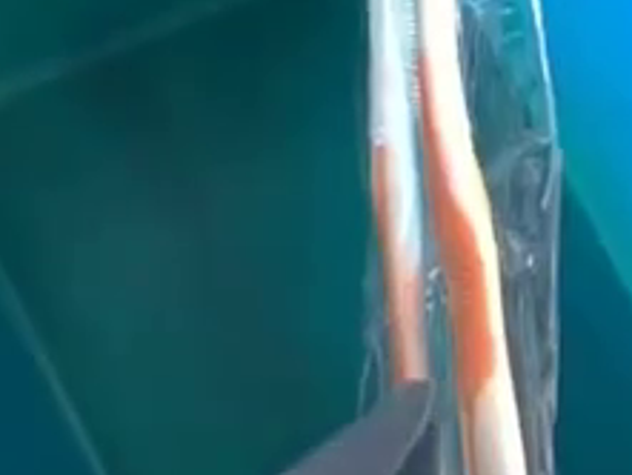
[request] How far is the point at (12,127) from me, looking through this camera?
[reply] About 18.3 centimeters.
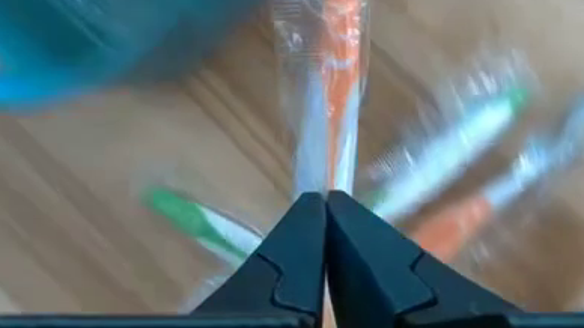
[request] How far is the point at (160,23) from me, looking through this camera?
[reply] About 17.1 centimeters.
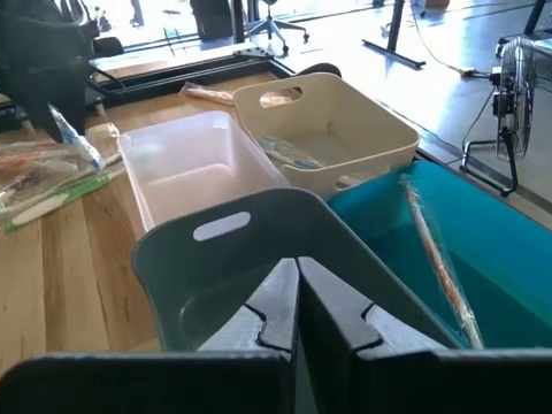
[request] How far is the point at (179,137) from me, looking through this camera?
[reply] About 42.5 centimeters.
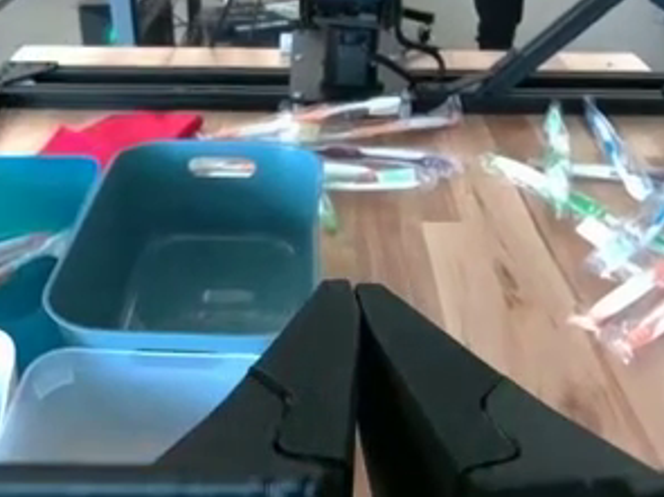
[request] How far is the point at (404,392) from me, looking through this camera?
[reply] About 7.6 centimeters.
